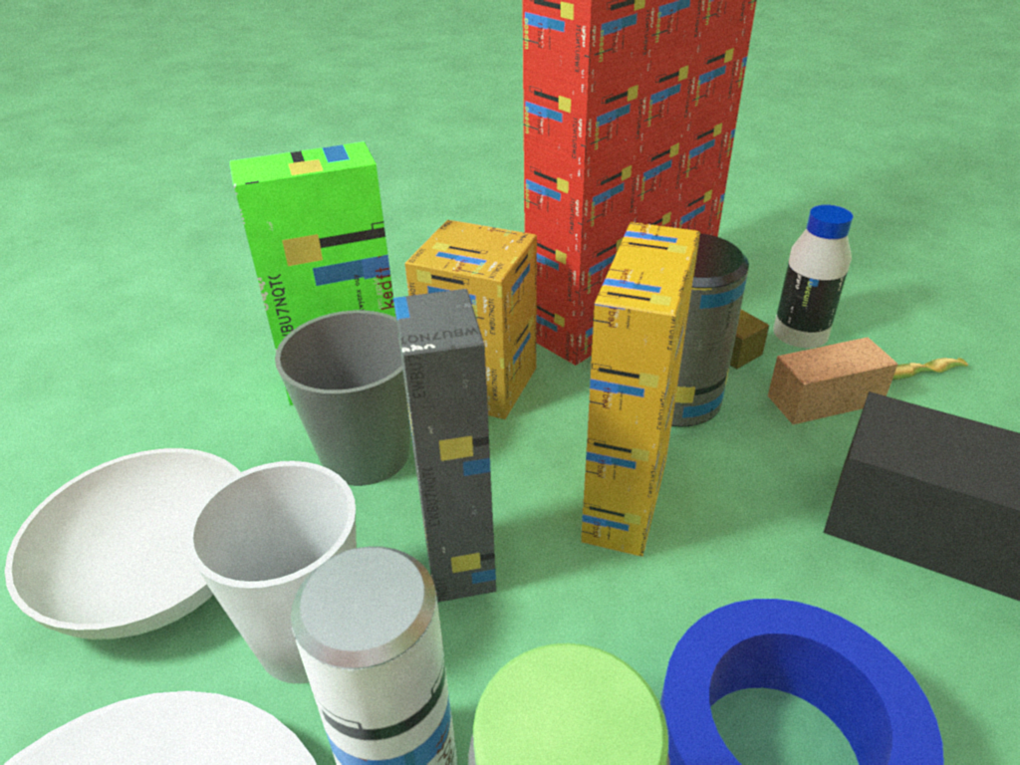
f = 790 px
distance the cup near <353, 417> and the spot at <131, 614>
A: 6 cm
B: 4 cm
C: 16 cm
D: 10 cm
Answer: C
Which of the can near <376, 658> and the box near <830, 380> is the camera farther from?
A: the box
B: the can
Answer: A
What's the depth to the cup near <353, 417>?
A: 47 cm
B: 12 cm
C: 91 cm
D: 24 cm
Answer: A
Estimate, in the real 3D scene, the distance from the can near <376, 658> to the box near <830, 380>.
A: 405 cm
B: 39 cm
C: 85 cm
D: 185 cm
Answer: B
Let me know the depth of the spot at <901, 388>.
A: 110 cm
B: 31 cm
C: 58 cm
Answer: C
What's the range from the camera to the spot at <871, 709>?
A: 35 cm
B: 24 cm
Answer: A
